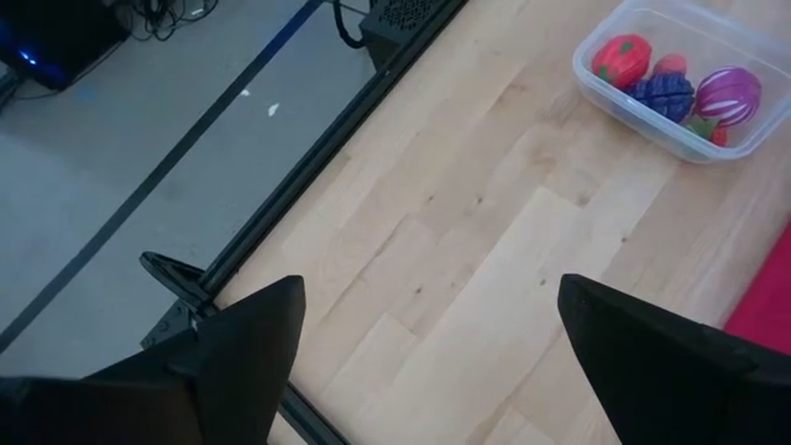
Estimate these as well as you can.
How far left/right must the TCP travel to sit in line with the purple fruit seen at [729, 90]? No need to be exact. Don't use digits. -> Two hundred seventy-nine millimetres right.
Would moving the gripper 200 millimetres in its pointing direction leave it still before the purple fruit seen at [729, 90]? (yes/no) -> Yes.
